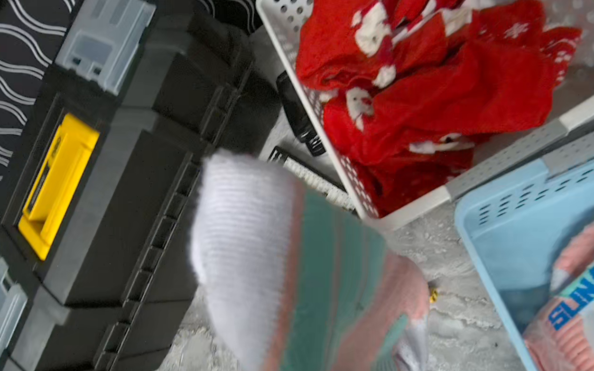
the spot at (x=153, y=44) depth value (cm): 28.9
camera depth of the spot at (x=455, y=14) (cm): 28.4
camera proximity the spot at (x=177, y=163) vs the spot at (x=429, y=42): spot at (x=429, y=42)
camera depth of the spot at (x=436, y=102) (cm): 25.2
